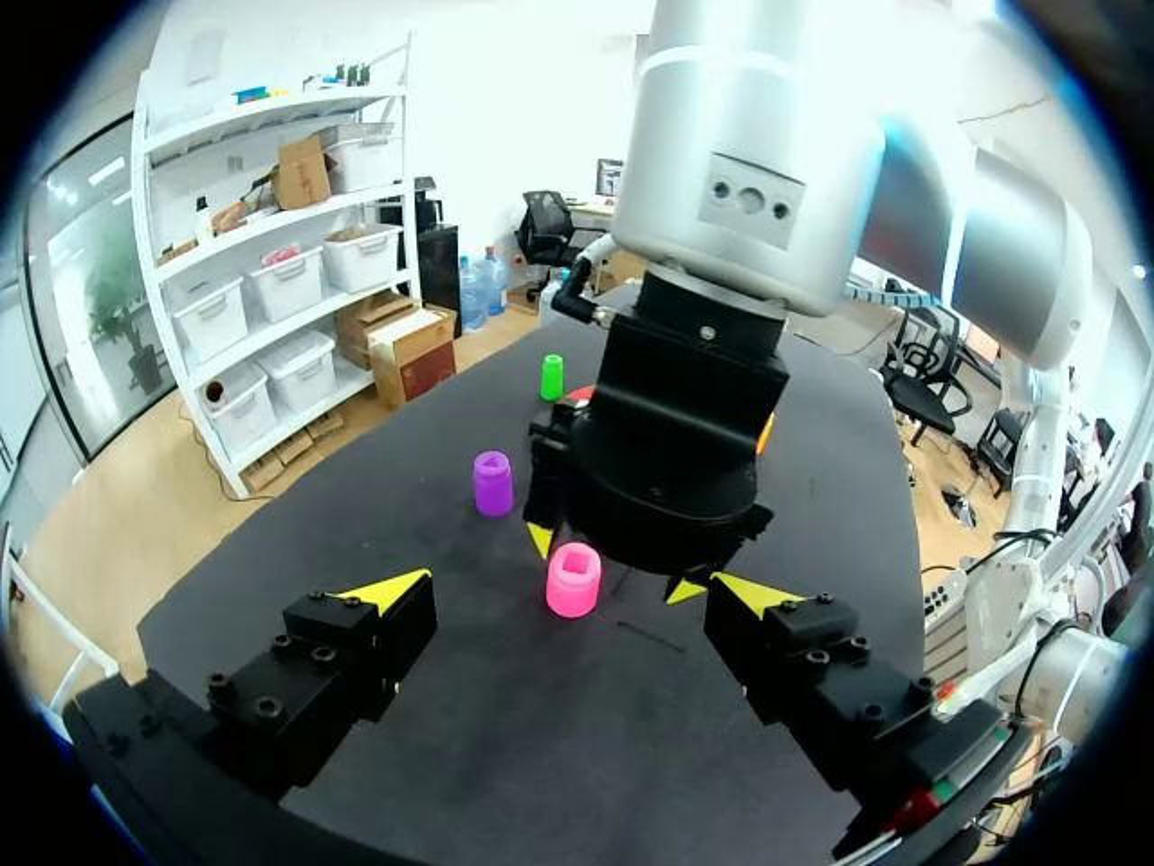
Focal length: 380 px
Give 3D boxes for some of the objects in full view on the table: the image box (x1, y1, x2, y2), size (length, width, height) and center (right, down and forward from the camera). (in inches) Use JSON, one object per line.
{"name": "purple plastic cylinder", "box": [472, 451, 514, 518], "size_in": [1.3, 1.1, 2.2], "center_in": [-3.0, 2.0, 13.4]}

